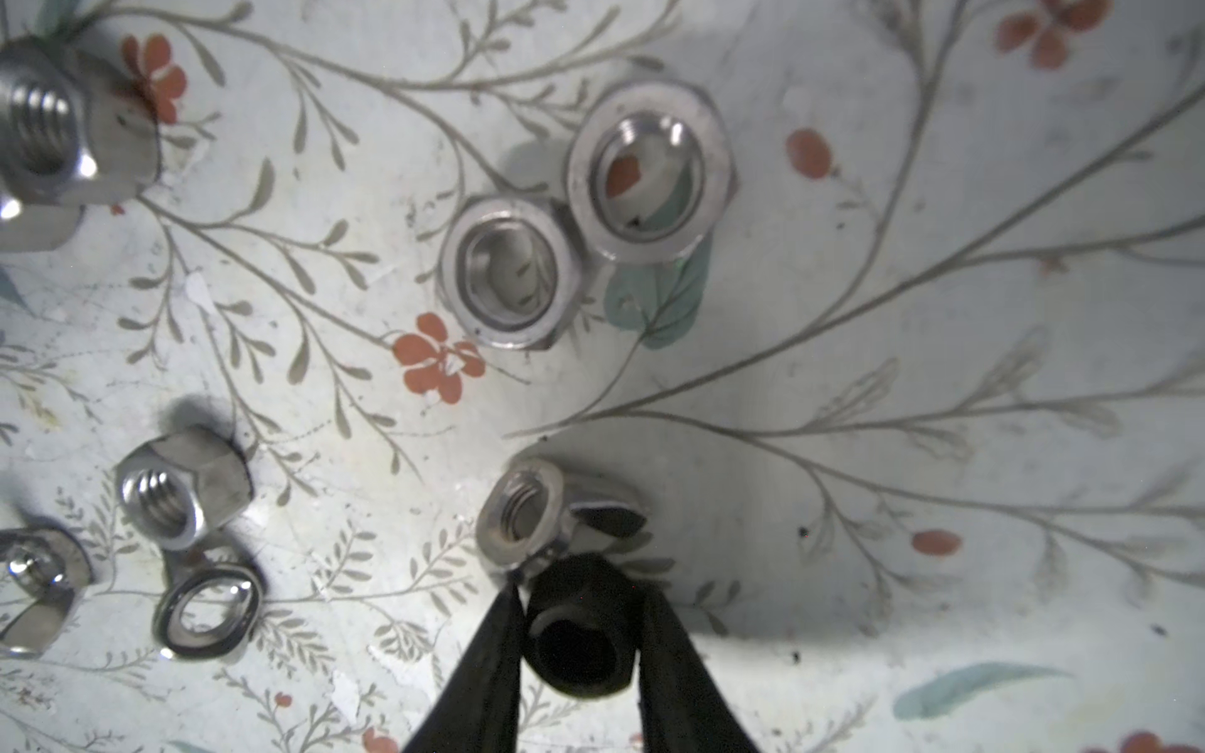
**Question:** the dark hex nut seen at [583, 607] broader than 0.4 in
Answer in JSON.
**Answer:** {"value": true}

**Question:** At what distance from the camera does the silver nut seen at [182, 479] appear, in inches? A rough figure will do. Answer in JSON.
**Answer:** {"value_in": 4}

